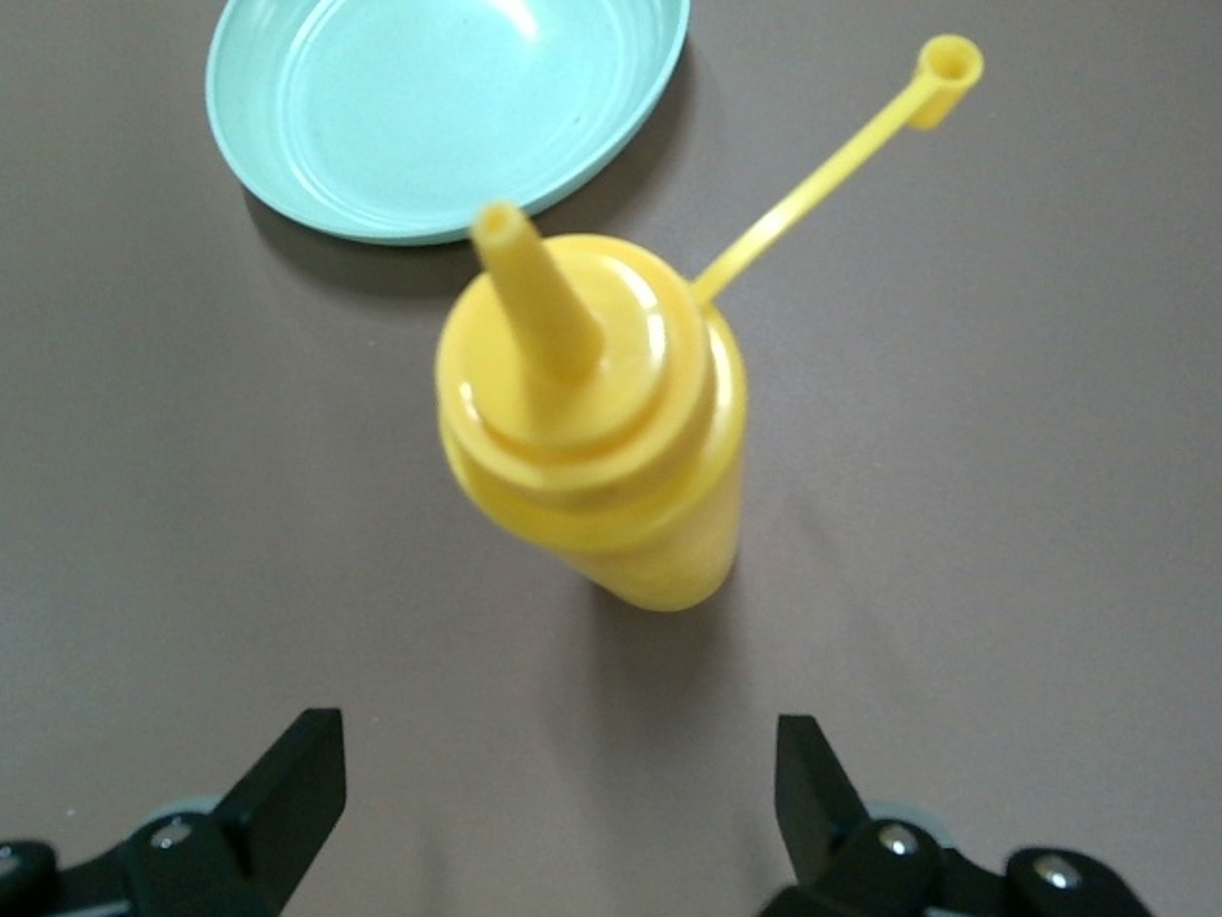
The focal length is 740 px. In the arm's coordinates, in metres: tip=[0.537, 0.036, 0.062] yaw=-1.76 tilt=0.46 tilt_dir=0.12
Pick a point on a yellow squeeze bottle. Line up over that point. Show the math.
Yellow squeeze bottle: pixel (592, 381)
Going straight down, the gripper lands at: (612, 722)
Error right in the picture ~ 0.022 m, after correcting for the viewing angle (in raw pixels, the point is left of the landing spot)
Error up in the picture ~ 0.045 m
Picture right, in the arm's axes = (cos(yaw), sin(yaw)) = (cos(-1.76), sin(-1.76)) = (-0.188, -0.982)
Picture up, in the arm's axes = (-sin(yaw), cos(yaw)) = (0.982, -0.188)
Move = error right * picture right + error up * picture up = 0.022 * (-0.188, -0.982) + 0.045 * (0.982, -0.188) = (0.040, -0.030) m
New position = tip + move = (0.537, 0.036) + (0.040, -0.030) = (0.577, 0.006) m
Length of the move = sqrt(0.040**2 + (-0.030)**2) = 0.050 m
Lined up before the move (within 0.02 m)? 0.050 >= 0.02, so no
